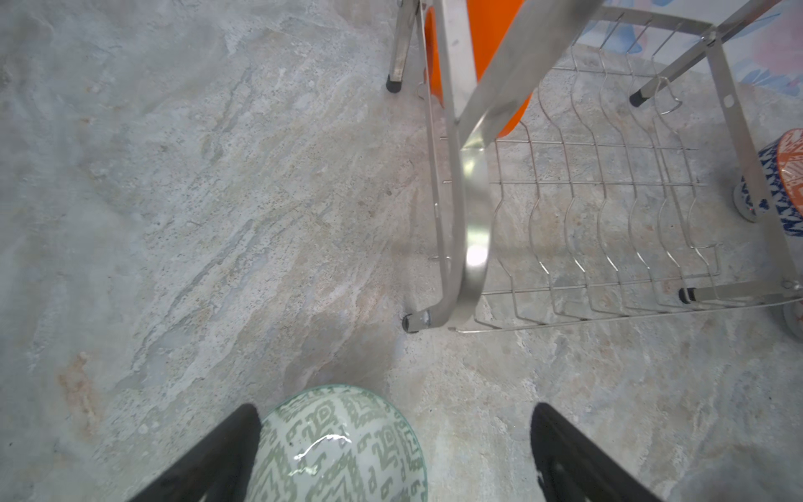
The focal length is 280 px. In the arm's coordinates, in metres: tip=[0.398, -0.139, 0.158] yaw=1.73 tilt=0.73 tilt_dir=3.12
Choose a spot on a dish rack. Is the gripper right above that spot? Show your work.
Dish rack: at (581, 208)
Where the gripper would land: (363, 369)
Gap right in the picture ≈ 0.234 m
Gap up in the picture ≈ 0.149 m
Picture right, in the arm's axes = (cos(yaw), sin(yaw)) = (cos(1.73), sin(1.73)) = (-0.159, 0.987)
Picture up, in the arm's axes = (-sin(yaw), cos(yaw)) = (-0.987, -0.159)
Move = gap right × picture right + gap up × picture up = 0.234 × (-0.159, 0.987) + 0.149 × (-0.987, -0.159) = (-0.184, 0.207) m
Goal = tip + move = (0.398, -0.139) + (-0.184, 0.207) = (0.214, 0.068) m
Length of the move = √((-0.184)² + 0.207²) = 0.277 m
Lined up (within 0.02 m)? 0.277 ≥ 0.02, so no
